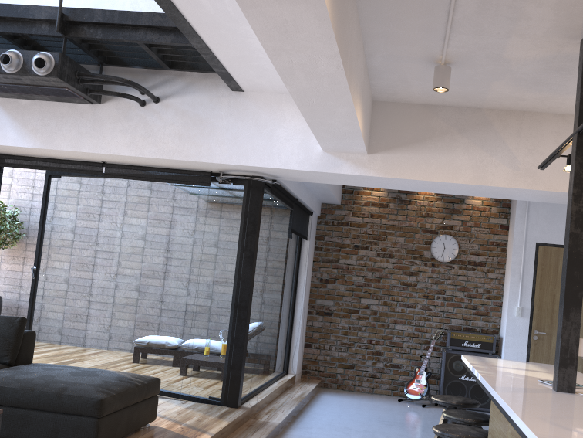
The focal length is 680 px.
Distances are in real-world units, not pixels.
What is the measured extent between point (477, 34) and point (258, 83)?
6.62 feet

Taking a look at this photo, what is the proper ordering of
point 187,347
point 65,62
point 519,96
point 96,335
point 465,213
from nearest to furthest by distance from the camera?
point 519,96, point 65,62, point 187,347, point 96,335, point 465,213

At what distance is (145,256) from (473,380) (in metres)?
4.29

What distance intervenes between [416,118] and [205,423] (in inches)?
114

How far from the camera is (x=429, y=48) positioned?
4.23 meters

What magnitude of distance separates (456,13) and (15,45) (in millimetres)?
3888

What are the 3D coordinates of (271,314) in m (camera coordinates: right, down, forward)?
(-0.22, 1.01, 7.27)

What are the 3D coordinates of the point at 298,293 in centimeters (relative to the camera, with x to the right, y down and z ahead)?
(9, 95, 863)

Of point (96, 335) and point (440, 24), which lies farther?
point (96, 335)

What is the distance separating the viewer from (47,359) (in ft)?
23.0

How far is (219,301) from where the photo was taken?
620 cm

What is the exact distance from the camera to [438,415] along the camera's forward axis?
7684 mm

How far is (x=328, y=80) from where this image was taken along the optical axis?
364 cm

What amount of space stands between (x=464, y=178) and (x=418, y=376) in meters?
3.80

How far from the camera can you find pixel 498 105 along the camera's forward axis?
17.2ft

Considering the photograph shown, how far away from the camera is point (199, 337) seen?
6247mm

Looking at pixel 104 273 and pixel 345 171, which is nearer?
pixel 345 171

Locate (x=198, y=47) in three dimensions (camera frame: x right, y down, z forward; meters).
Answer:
(-0.63, -1.16, 4.74)

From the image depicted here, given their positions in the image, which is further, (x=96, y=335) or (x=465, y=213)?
(x=465, y=213)

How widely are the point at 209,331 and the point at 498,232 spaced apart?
4.34 meters

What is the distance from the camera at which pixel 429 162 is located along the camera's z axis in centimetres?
541

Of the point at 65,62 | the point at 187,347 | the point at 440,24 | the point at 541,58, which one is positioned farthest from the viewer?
the point at 187,347

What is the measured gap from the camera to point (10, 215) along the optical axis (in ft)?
31.6
